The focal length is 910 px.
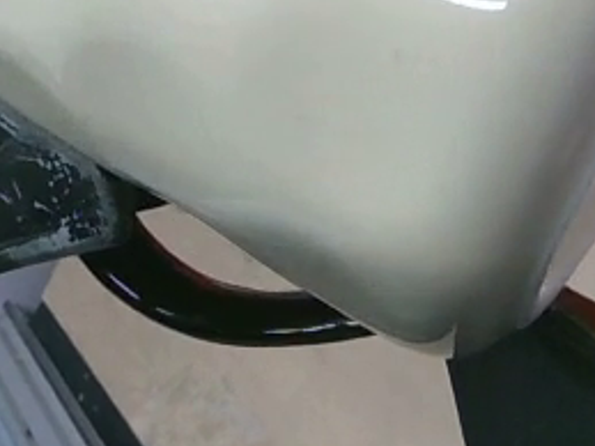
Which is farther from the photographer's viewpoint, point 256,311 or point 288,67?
point 256,311

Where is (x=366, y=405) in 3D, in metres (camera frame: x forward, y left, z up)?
(0.540, -0.038, -0.104)

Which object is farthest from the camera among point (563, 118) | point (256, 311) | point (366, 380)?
point (366, 380)

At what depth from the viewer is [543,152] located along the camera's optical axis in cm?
8.3

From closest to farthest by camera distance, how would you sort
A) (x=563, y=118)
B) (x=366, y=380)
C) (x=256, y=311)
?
(x=563, y=118)
(x=256, y=311)
(x=366, y=380)

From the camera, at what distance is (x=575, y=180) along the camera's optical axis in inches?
3.41

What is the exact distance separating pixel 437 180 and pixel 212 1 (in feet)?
0.088

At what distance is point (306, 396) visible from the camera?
57.2 cm

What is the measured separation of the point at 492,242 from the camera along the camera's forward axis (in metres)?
0.089

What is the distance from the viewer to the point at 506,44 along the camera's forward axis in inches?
2.99

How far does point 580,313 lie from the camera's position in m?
0.109

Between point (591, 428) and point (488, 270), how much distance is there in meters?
0.018

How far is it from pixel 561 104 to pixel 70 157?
0.243 feet

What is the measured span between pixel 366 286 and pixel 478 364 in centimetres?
4.1

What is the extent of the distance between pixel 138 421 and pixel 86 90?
608mm

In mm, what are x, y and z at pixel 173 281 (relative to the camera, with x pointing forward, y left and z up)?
(142, 20, -9)

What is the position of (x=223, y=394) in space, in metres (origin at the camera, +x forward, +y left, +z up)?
(0.624, 0.051, -0.115)

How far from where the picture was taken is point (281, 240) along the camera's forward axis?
0.318 ft

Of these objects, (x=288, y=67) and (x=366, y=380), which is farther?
(x=366, y=380)

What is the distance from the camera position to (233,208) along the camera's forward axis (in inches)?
3.85

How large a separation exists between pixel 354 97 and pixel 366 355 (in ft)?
1.568

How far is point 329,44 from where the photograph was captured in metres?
0.080
